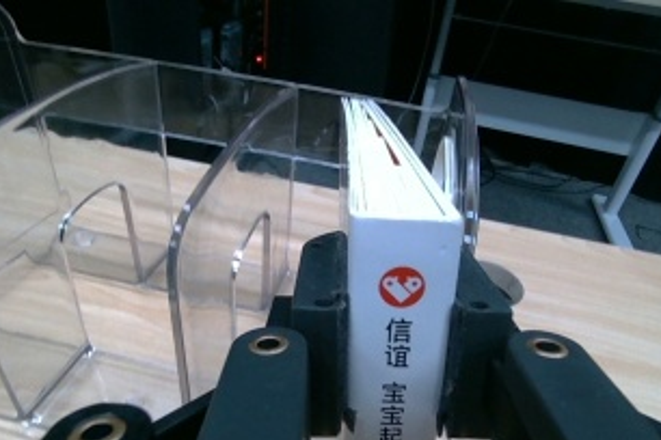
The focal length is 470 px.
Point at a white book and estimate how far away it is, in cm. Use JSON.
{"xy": [405, 231], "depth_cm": 7.1}
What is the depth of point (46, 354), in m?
0.209
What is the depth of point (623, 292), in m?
0.335
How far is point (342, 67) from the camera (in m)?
1.306
